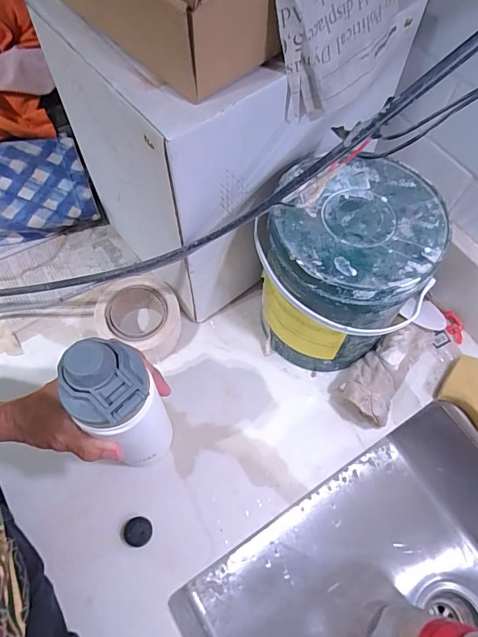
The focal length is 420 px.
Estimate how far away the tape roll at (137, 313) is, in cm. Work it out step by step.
Edges: (93, 318), (181, 318)
Real size ≈ 11.5 cm
Apparent size = 181 - 93 = 88 px
Depth = focal length × real size / apparent size = 420 × 11.5 / 88 = 54.9 cm
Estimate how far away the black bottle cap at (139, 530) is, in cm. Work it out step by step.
Edges: (137, 516), (137, 548)
Real size ≈ 3.5 cm
Apparent size = 548 - 516 = 32 px
Depth = focal length × real size / apparent size = 420 × 3.5 / 32 = 45.9 cm
